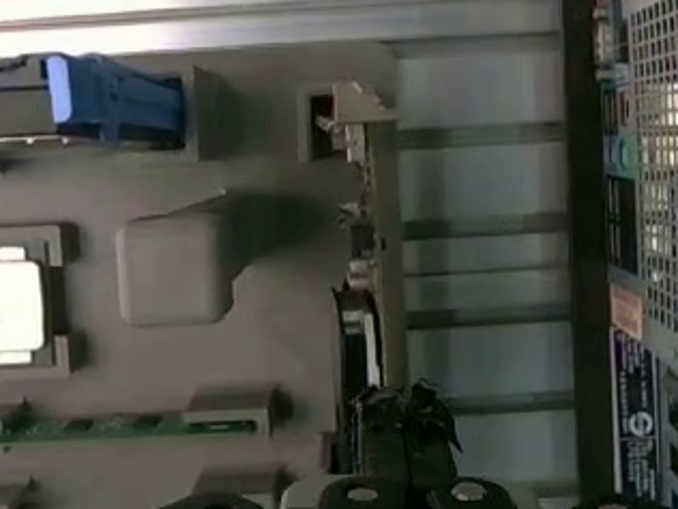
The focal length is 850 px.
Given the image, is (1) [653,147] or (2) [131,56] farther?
(2) [131,56]

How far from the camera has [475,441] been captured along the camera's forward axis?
38.3cm

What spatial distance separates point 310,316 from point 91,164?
0.379 ft

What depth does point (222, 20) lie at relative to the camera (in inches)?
14.24

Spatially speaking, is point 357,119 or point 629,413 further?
point 629,413

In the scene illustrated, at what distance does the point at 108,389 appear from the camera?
379 millimetres

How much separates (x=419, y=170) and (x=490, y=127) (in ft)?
0.118

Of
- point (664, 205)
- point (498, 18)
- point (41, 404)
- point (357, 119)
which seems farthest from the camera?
point (41, 404)

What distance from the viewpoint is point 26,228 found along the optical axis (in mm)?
361

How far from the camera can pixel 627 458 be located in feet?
1.190

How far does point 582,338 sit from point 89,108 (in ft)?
0.762

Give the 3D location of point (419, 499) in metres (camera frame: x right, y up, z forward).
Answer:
(0.011, -0.033, 0.119)

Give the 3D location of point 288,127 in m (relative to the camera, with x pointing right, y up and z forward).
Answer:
(-0.022, 0.055, 0.363)

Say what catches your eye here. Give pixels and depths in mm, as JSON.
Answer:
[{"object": "gpu", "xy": [357, 282], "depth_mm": 303}]

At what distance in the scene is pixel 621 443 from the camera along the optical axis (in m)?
0.362

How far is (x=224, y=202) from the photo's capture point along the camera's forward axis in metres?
0.308

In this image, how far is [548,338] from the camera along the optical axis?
0.376 m

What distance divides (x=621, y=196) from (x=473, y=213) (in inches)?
2.62
